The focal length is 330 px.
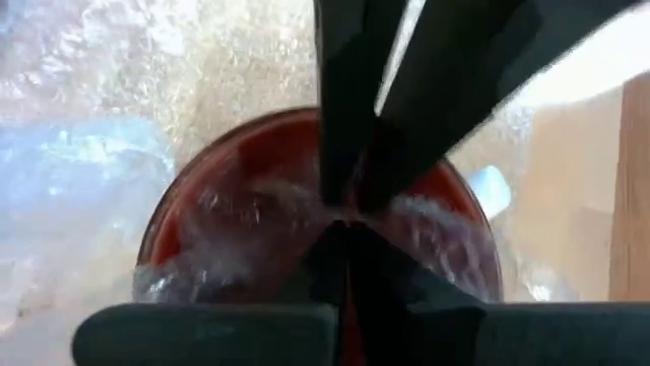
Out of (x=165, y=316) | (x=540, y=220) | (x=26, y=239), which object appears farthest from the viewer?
(x=540, y=220)

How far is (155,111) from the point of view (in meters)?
0.16

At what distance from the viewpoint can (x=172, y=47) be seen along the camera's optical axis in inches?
6.66

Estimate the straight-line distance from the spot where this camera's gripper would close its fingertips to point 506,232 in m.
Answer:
0.13

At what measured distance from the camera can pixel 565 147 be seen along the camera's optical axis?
21.6 cm

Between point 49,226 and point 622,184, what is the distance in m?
0.34

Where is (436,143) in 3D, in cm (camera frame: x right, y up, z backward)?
(2.1, 0.8, -6.3)

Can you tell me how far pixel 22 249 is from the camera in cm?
14.4

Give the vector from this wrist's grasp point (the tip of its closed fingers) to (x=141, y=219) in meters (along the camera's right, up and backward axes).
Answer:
(-0.098, 0.002, -0.046)

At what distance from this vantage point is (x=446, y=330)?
4.1cm

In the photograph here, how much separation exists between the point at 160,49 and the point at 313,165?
4.83 inches

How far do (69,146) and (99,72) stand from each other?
1.53 inches

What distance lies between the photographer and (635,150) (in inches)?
8.97

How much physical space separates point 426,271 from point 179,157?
0.445 feet

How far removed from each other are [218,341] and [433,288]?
0.144 ft

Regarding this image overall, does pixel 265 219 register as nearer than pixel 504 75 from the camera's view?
No

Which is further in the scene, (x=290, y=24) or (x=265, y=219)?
(x=290, y=24)

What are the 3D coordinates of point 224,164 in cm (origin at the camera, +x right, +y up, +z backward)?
(-3.0, 0.6, -9.7)

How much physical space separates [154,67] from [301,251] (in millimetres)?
131

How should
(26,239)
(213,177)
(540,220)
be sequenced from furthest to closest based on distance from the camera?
1. (540,220)
2. (26,239)
3. (213,177)

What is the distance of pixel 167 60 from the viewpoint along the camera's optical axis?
16.8cm

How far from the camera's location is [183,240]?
9.4 cm

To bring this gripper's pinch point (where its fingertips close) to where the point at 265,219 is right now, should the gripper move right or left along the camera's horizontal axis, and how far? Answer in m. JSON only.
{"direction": "left", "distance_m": 0.028}

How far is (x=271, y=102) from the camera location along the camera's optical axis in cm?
17.7

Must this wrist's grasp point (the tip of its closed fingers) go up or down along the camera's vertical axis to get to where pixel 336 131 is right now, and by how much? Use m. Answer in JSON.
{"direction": "up", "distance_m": 0.029}

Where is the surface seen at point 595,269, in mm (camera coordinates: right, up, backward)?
(173, -54, -208)
